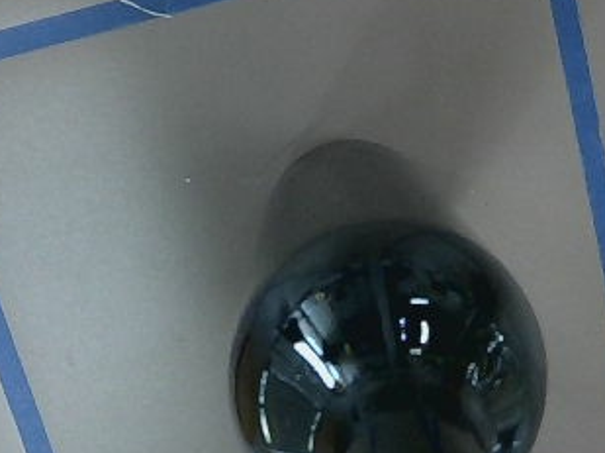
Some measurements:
Judging by eye, pixel (208,150) is 34.8 centimetres from the camera.
Comparing pixel (73,263) with pixel (335,353), the nearer to the camera is pixel (335,353).
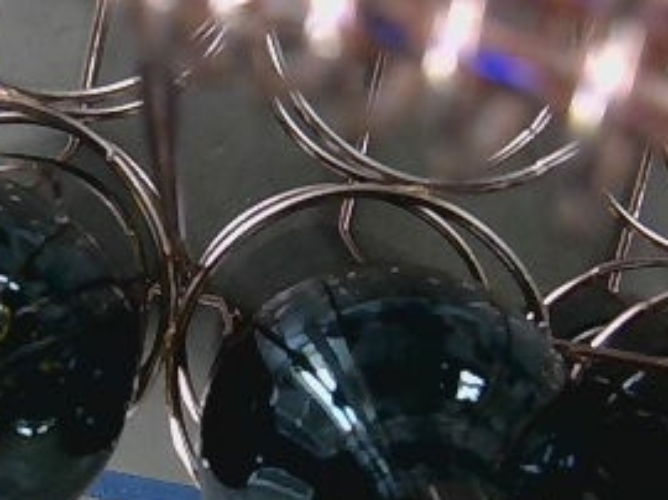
Judging by eye, pixel (122,68) is 35.8 centimetres from the camera.
Comparing pixel (619,422) with pixel (656,258), the nearer to the camera is pixel (619,422).
